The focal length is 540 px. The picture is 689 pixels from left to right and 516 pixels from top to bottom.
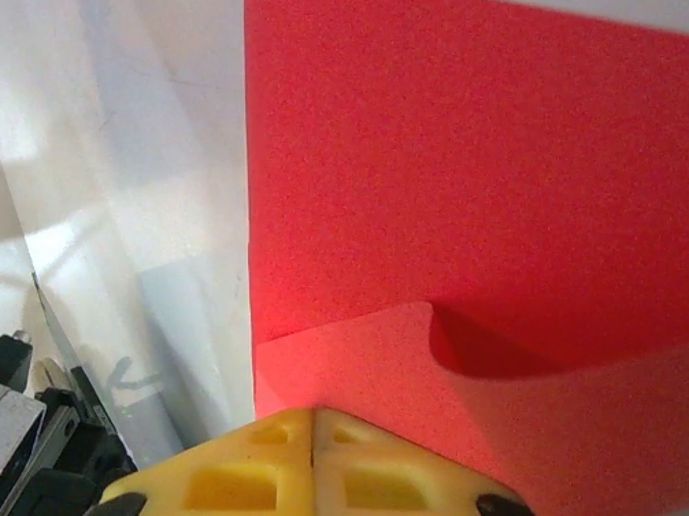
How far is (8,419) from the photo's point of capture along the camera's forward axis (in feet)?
0.377

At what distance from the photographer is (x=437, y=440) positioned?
76 mm

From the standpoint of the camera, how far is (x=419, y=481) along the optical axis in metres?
0.072

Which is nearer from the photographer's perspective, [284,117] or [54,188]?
[284,117]

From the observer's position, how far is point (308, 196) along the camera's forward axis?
0.083m

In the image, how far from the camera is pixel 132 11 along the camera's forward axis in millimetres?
119

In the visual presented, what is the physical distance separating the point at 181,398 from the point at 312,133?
0.155 m

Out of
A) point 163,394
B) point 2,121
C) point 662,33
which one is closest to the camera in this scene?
point 662,33

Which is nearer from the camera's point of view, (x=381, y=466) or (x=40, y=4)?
(x=381, y=466)

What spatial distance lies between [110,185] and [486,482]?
16.5 cm

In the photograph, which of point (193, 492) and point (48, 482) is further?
point (48, 482)

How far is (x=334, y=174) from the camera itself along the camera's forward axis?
77mm

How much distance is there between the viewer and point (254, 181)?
92mm

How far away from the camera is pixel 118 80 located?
14.3 cm

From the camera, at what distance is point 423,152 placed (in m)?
0.063

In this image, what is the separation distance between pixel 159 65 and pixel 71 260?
25.7 cm

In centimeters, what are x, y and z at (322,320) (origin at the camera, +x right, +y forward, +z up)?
(-0.4, 9.1, -1.1)

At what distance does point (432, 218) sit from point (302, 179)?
0.081ft

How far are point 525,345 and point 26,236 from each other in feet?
2.133

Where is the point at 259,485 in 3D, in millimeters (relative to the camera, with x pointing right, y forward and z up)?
(-11, 72, -31)

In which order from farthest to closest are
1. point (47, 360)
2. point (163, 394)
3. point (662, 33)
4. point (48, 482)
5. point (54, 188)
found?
point (47, 360) > point (54, 188) > point (163, 394) > point (48, 482) > point (662, 33)

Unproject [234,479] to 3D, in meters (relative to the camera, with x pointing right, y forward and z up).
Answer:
(-0.015, 0.072, -0.030)
